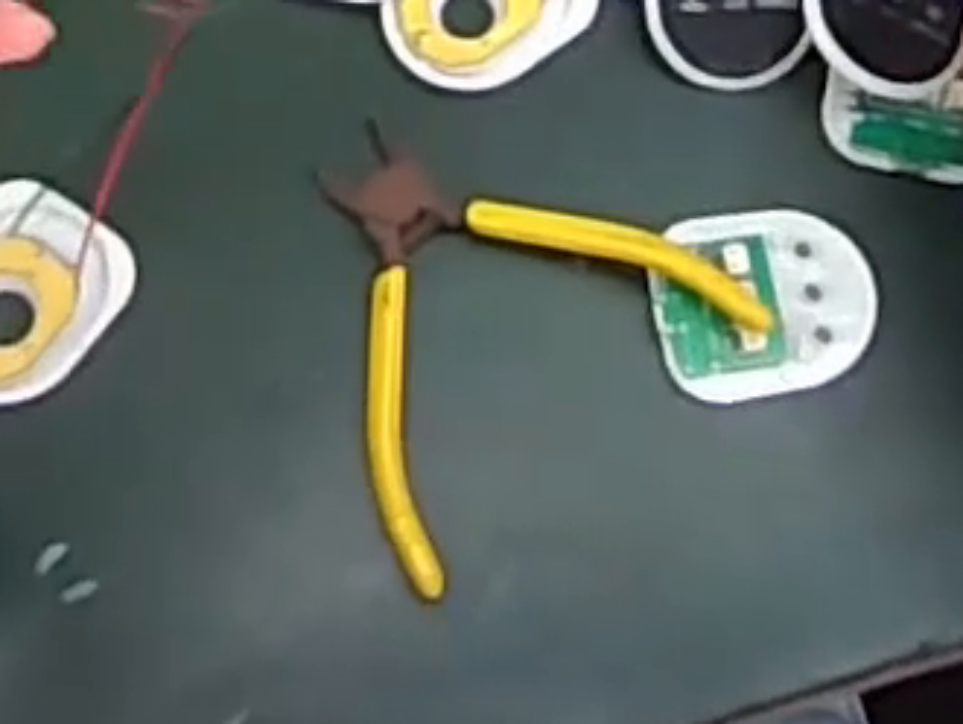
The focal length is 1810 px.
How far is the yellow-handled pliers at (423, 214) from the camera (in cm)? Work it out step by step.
Opposite edges: (401, 573), (752, 288)
True span across the line of sight ≈ 12.0 cm
Span in pixels = √((752 - 401)² + (573 - 288)²) = 452 px
Depth = focal length · true span / span in pixels = 1810 · 12.0 / 452 = 48.1 cm
